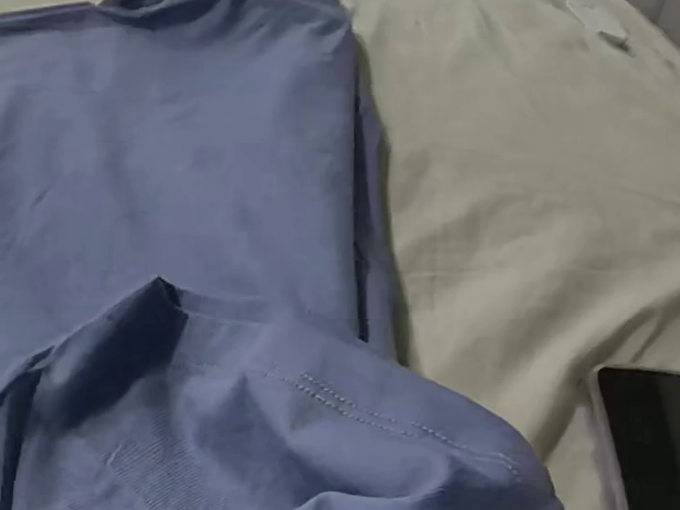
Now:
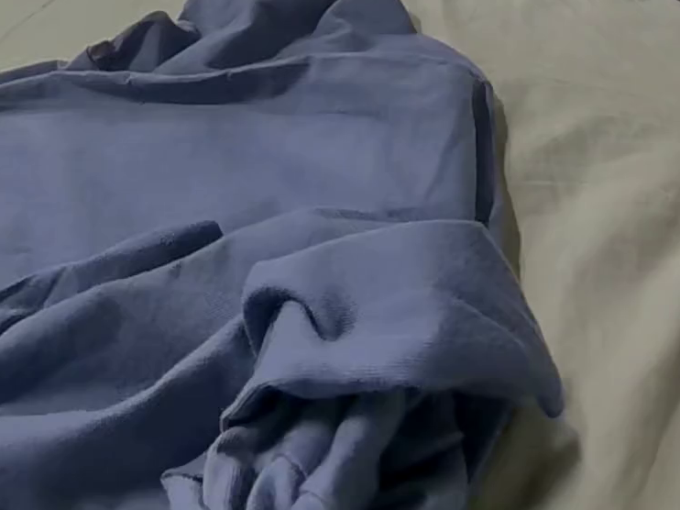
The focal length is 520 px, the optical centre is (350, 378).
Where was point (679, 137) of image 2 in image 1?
[581, 214]
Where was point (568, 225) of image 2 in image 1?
[439, 321]
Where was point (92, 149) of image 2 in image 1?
[5, 213]
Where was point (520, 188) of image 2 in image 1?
[399, 280]
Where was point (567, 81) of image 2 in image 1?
[477, 151]
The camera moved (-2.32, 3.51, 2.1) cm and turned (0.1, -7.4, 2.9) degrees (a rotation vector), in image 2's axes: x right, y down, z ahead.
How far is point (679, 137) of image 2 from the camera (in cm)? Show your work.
Same point in image 1: (581, 214)
Lens distortion: too large to triangulate
Depth by eye ≈ 24.6 cm
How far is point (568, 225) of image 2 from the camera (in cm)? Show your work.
Same point in image 1: (439, 321)
Lens distortion: too large to triangulate
Depth by eye ≈ 19.3 cm
